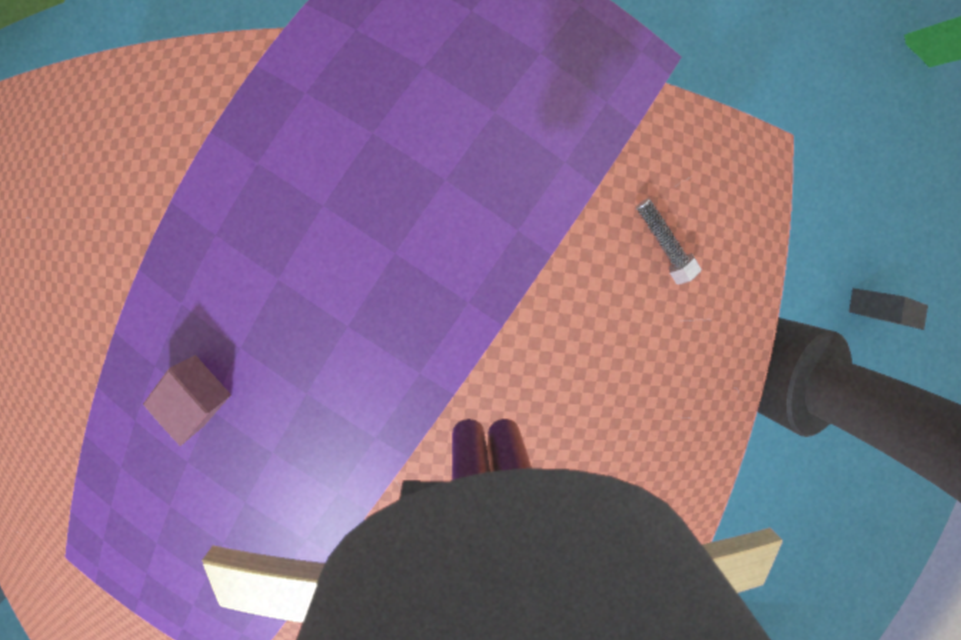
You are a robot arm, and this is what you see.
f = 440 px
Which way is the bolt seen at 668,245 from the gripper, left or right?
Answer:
right
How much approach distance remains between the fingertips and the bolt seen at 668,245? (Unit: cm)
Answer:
around 11.9 cm
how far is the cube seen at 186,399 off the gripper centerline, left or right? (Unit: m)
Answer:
0.166 m to the left
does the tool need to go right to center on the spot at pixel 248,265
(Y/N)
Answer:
N
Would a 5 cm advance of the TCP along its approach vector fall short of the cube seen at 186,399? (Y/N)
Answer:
Y
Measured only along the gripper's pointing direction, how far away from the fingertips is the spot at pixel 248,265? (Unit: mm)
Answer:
around 118 mm
